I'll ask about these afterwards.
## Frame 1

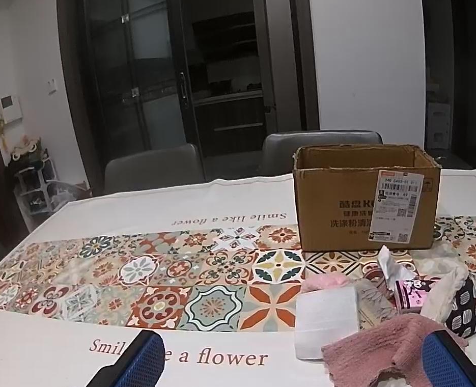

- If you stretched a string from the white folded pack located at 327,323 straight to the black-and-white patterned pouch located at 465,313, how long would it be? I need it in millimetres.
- 172 millimetres.
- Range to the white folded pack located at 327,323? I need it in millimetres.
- 321 millimetres.
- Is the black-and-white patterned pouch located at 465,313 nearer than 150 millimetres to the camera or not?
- Nope.
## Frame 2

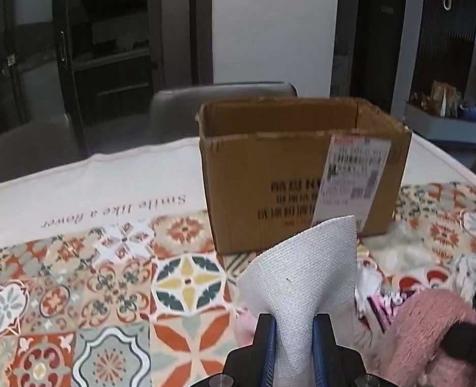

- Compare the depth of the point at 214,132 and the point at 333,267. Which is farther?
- The point at 214,132.
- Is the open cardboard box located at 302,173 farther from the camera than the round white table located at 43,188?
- Nope.
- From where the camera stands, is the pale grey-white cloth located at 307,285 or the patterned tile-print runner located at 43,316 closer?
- The pale grey-white cloth.
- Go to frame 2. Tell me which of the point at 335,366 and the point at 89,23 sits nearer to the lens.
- The point at 335,366.
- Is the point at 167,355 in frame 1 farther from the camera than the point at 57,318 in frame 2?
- Yep.
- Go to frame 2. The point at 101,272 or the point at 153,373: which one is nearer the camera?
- The point at 153,373.
